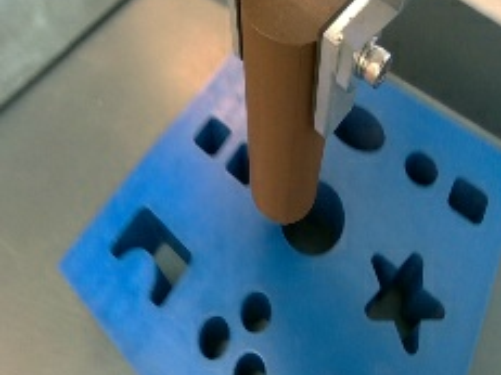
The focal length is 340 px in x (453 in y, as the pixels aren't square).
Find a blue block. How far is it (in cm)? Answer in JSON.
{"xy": [413, 209], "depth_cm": 22.5}
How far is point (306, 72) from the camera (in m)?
0.124
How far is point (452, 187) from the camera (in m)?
0.242
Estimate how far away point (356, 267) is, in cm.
21.0
